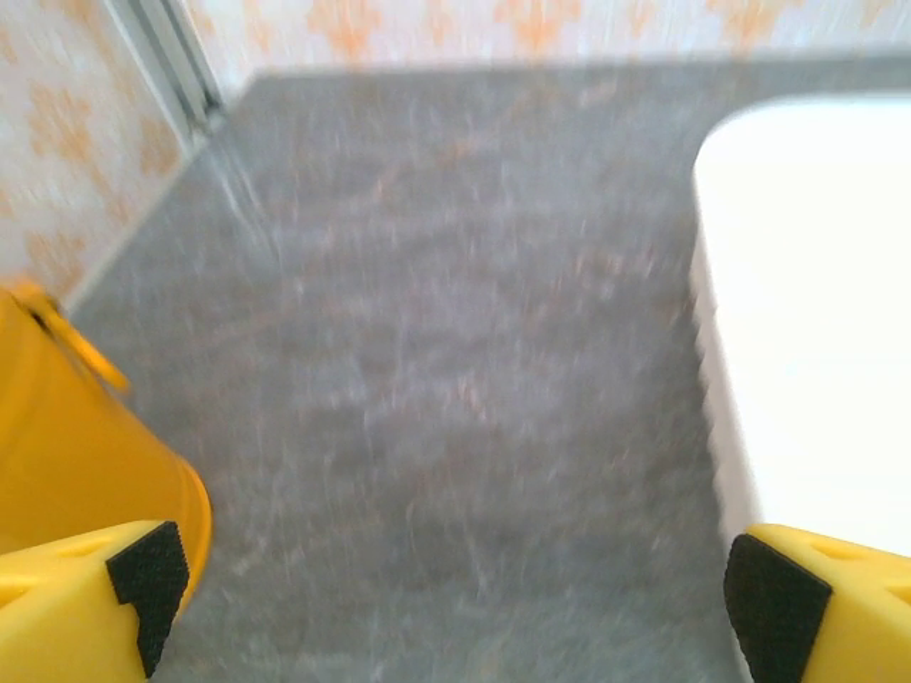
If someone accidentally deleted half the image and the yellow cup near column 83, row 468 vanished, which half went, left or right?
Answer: left
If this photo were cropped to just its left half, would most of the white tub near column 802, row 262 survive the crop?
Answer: no
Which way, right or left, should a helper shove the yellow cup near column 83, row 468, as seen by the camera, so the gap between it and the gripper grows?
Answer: left
